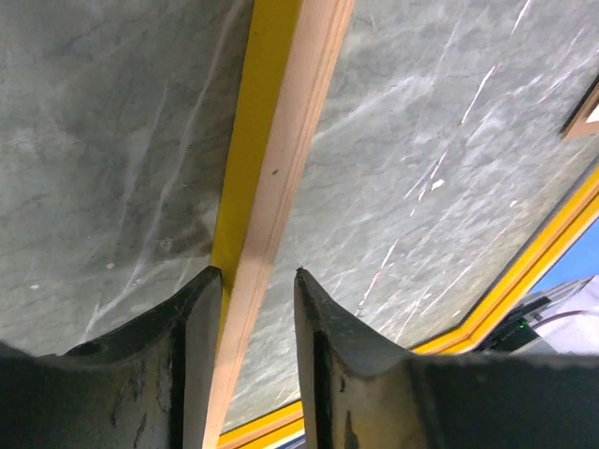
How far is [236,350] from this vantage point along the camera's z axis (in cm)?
17.7

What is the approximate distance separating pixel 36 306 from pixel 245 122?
3.60 inches

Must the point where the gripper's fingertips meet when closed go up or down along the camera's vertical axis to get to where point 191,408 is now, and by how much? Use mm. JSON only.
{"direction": "down", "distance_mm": 30}

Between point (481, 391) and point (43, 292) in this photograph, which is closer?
point (481, 391)

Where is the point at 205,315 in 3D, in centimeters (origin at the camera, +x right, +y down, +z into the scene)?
(-2.9, 2.8, 12.0)

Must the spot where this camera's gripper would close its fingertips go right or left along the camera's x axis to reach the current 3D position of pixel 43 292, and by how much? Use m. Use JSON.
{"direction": "left", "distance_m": 0.067}

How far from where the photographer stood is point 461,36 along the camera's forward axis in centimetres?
15.3

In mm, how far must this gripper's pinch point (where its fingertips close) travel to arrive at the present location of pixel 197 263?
26

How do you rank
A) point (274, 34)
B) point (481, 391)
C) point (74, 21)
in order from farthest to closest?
point (274, 34), point (74, 21), point (481, 391)

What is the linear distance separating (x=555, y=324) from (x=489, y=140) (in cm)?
69.2

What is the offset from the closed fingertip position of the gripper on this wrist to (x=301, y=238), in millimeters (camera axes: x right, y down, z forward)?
(17, -12, 34)

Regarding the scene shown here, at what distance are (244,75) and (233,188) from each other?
0.121 feet

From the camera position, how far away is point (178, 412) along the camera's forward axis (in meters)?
0.090

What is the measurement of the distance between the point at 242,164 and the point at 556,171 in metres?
0.267

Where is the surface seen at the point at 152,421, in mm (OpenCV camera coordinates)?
(-27, 36, 71)

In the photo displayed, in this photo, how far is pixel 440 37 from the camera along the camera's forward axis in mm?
148

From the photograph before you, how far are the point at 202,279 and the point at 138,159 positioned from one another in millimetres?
41

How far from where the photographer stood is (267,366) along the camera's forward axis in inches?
10.11

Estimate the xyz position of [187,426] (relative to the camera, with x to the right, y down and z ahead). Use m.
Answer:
(-0.028, 0.051, 0.100)

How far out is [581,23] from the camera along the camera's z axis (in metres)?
0.191

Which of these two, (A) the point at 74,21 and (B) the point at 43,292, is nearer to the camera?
(A) the point at 74,21

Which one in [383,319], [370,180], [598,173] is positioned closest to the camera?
[370,180]

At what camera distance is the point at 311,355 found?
0.103 meters

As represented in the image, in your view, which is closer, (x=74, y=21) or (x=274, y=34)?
(x=74, y=21)

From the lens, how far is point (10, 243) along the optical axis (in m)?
0.108

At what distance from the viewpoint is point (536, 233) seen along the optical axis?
37.3cm

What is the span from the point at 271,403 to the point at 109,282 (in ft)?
0.699
